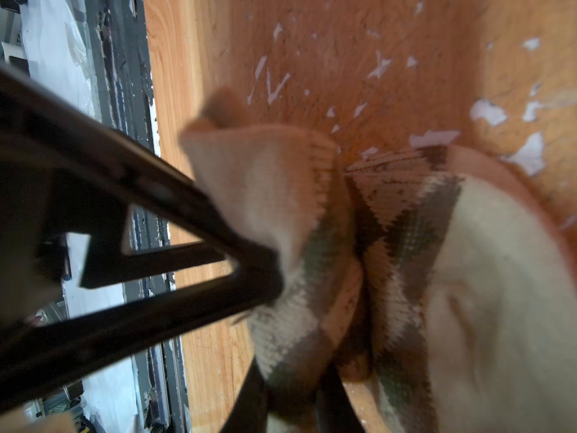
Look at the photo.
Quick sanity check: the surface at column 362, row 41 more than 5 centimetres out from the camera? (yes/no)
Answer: Yes
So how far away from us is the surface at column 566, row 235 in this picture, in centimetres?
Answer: 6.3 centimetres
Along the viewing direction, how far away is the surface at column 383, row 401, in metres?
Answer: 0.091 metres
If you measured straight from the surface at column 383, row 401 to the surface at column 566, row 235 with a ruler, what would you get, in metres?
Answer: 0.076 metres
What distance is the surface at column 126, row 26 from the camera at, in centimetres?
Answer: 20.2 centimetres
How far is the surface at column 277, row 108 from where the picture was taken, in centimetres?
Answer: 11.4 centimetres
